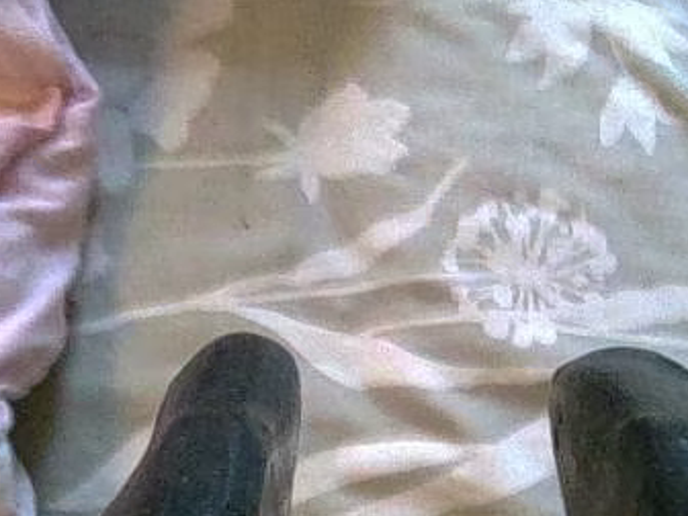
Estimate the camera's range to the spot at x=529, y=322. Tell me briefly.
Roughly 27.7 cm from the viewpoint.
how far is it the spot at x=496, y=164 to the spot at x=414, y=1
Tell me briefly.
~7.3 cm
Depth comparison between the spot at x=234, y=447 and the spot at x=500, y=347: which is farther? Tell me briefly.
The spot at x=500, y=347, I'd say.
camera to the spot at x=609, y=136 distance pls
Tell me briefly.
About 30.1 cm from the camera.
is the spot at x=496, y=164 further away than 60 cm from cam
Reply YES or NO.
NO
